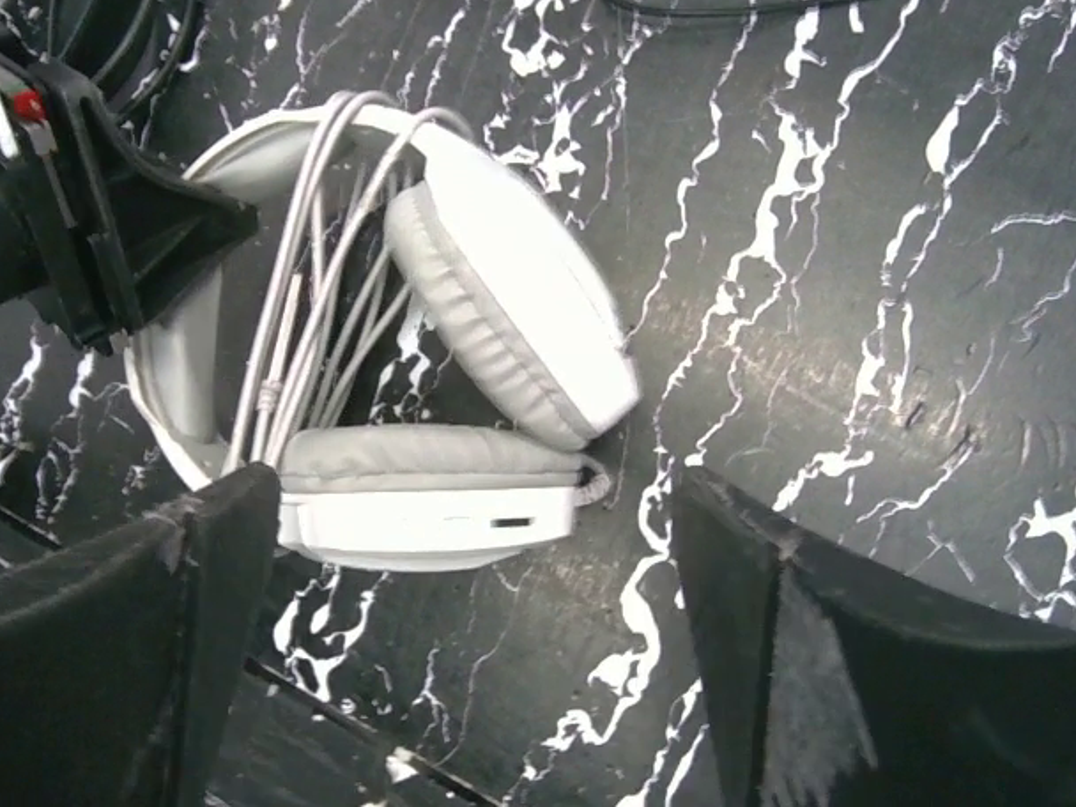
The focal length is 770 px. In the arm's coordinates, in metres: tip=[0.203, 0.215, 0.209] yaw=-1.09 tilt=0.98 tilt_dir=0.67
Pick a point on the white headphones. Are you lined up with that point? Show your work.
White headphones: pixel (407, 496)
Where the gripper would land, going straight down: (592, 468)
Gap right in the picture ≈ -0.056 m
Gap up in the picture ≈ -0.009 m
Picture right, in the arm's axes = (cos(yaw), sin(yaw)) = (cos(-1.09), sin(-1.09)) = (0.462, -0.887)
Picture up, in the arm's axes = (-sin(yaw), cos(yaw)) = (0.887, 0.462)
Move = gap right · picture right + gap up · picture up = -0.056 · (0.462, -0.887) + (-0.009) · (0.887, 0.462) = (-0.034, 0.046) m
Target = tip + move = (0.203, 0.215) + (-0.034, 0.046) = (0.169, 0.261) m
Length of the move = √((-0.034)² + 0.046²) = 0.057 m
Lined up (within 0.02 m)? 0.057 ≥ 0.02, so no
